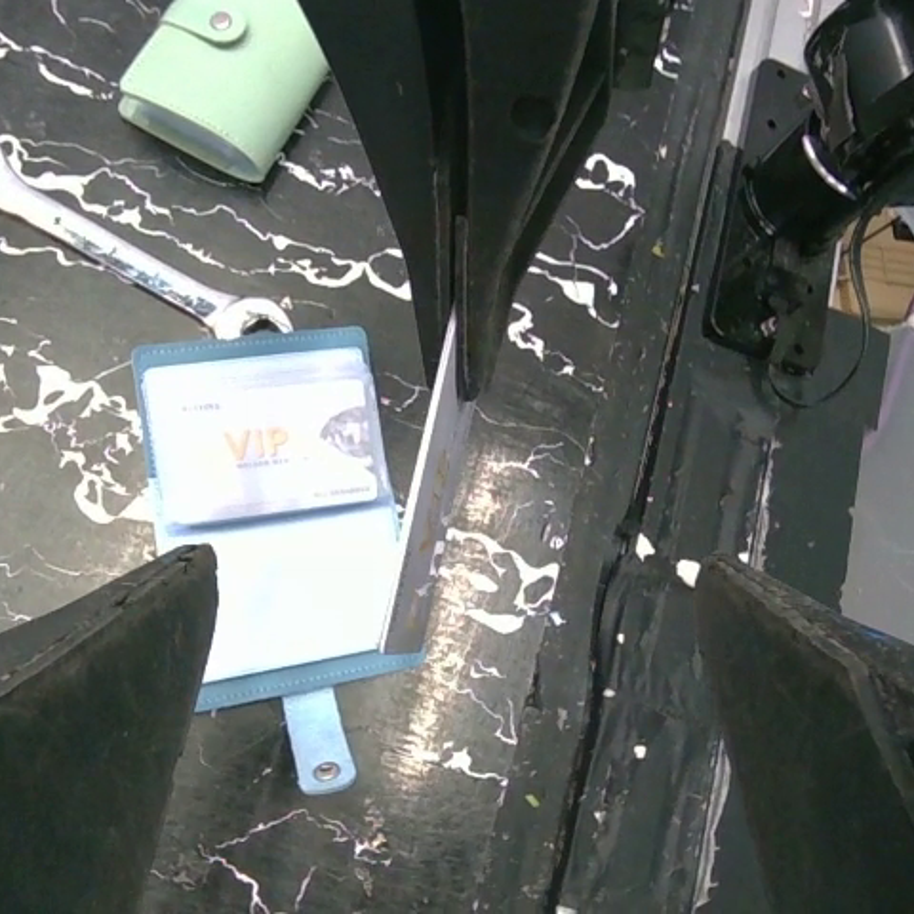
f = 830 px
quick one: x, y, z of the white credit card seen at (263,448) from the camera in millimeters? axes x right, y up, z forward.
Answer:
[-86, 7, 352]
